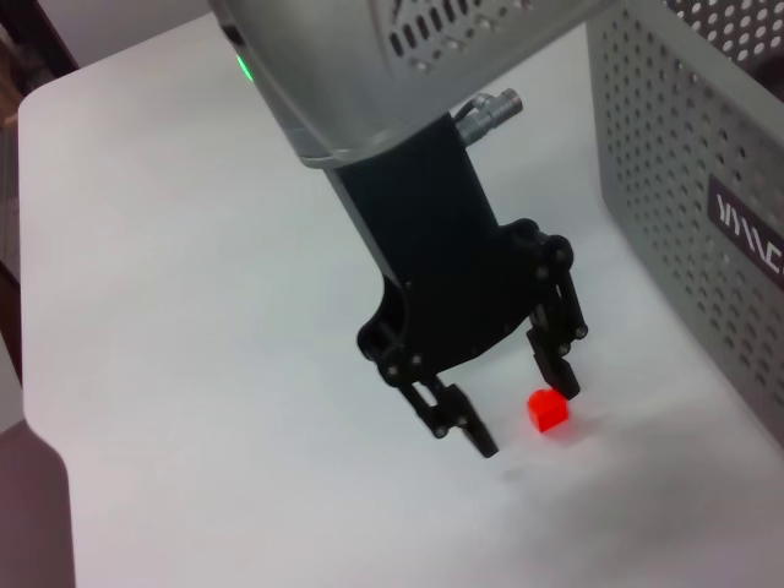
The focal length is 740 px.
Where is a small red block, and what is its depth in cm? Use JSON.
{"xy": [549, 409], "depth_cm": 33.6}
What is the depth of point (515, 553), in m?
0.314
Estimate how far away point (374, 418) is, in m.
0.374
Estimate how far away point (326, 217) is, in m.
0.483
